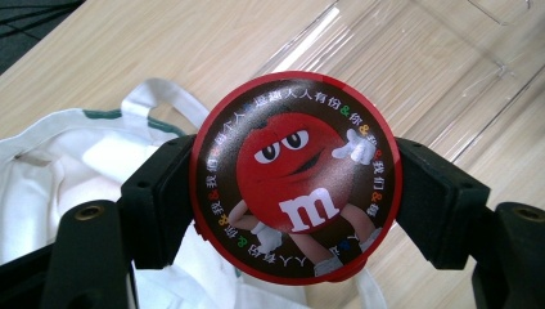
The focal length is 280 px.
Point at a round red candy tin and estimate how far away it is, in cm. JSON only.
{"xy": [296, 165], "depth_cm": 7.3}
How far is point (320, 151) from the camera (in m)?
0.073
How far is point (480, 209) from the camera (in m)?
0.067
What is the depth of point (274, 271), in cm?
7.5
